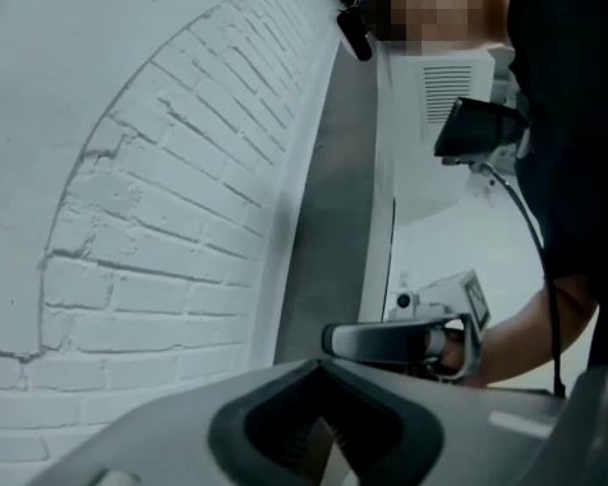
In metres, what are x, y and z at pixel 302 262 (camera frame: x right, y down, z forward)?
(-0.005, 0.048, 0.482)

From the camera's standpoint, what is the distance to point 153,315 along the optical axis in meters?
0.241

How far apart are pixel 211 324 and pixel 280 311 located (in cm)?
18.2

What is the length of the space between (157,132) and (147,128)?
1.7cm

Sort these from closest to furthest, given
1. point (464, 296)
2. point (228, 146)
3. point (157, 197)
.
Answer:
point (464, 296), point (157, 197), point (228, 146)

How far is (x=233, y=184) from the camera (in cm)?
37.4

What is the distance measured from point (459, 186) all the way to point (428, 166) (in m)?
0.660

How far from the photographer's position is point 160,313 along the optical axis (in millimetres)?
250

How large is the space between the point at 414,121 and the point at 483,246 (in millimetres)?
2180

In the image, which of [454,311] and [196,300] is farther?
[196,300]

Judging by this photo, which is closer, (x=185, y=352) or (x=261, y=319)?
(x=185, y=352)

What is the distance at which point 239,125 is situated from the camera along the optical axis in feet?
1.229

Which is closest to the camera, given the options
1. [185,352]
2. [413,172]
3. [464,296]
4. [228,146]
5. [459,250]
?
[464,296]

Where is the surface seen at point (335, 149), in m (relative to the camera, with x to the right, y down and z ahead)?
(0.091, -0.277, 0.547)

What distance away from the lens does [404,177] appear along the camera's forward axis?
2.308 metres

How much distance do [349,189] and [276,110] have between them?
0.287 meters

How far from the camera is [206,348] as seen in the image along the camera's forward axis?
31.6cm

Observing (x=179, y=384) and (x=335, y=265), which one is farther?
(x=335, y=265)

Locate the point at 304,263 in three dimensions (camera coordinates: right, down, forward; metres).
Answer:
(0.002, 0.051, 0.478)

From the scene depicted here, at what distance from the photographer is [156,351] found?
0.771 ft

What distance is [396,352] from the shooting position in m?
0.116

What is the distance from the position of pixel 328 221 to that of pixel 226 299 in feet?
0.987

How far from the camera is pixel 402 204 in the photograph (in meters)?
2.923
